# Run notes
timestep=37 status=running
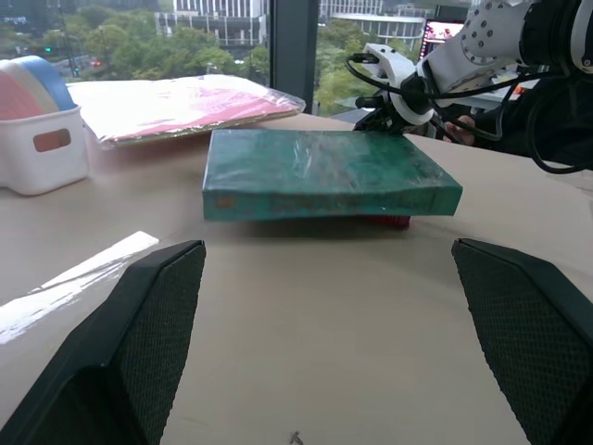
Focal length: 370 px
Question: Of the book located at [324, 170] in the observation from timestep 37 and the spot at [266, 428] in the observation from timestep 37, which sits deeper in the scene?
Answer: book located at [324, 170] in the observation from timestep 37

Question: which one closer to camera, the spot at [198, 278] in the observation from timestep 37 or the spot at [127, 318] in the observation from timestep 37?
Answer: spot at [127, 318] in the observation from timestep 37

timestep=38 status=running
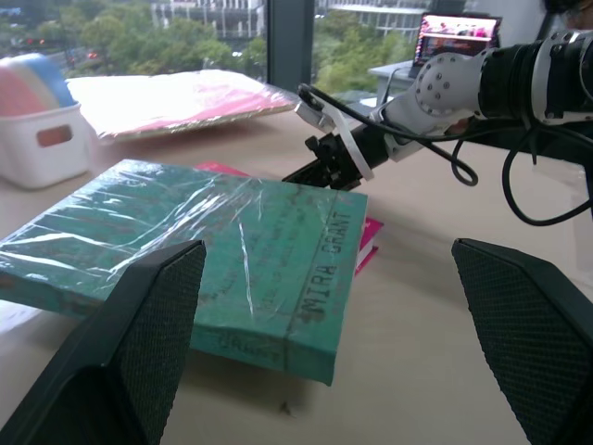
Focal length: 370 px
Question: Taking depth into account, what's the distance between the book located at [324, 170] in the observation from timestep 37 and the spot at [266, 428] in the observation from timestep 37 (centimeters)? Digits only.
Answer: 22.7

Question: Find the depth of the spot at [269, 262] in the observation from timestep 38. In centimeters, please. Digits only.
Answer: 22.2

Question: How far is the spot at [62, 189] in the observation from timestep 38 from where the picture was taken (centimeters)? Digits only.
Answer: 40.2

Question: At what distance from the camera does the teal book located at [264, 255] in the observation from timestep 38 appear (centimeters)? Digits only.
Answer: 22.7

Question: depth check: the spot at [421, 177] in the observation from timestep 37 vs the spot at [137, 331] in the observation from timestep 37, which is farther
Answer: spot at [421, 177] in the observation from timestep 37

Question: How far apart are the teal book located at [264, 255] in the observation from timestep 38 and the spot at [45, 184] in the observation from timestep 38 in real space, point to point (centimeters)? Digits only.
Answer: 31.4

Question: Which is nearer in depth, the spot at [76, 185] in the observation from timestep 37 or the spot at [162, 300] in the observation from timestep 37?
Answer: spot at [162, 300] in the observation from timestep 37

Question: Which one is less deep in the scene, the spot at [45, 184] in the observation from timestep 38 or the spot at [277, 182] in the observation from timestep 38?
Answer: spot at [277, 182] in the observation from timestep 38

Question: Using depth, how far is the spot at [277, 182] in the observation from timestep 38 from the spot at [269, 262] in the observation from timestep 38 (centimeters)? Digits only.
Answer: 9.7

